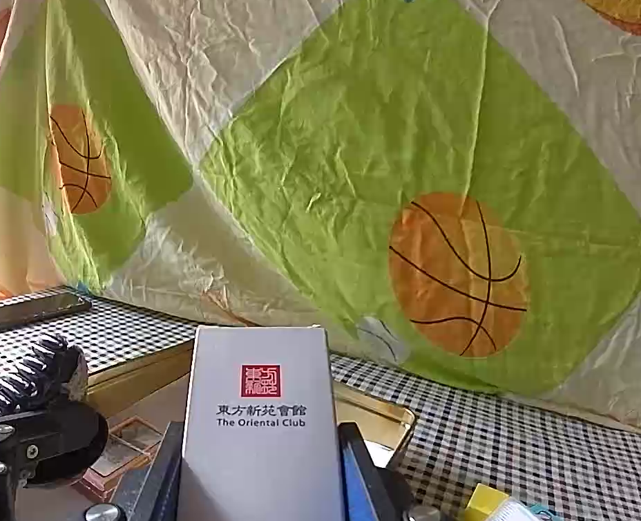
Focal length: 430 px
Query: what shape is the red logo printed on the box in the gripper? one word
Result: Square
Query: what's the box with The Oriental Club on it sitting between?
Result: It's between the two jaws of the gripper.
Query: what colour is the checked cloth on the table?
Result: The checked cloth is black and white.
Query: Does the gap between the lens and the box seen at x=262, y=449 exceed 23 centimeters? Yes or no?
Result: no
